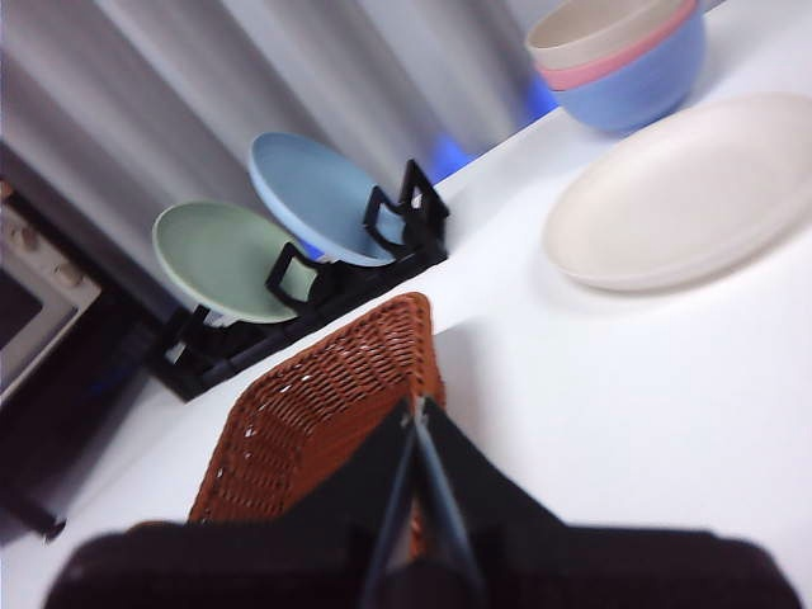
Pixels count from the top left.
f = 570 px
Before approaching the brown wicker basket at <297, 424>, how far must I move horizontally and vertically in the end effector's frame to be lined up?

10.3cm left, 20.5cm down

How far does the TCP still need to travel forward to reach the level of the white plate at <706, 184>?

33.1cm

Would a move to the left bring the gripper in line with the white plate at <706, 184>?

No

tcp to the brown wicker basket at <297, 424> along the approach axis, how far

31.9cm

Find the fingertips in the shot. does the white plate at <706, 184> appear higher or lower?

Higher

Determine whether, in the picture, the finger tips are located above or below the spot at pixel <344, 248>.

Below

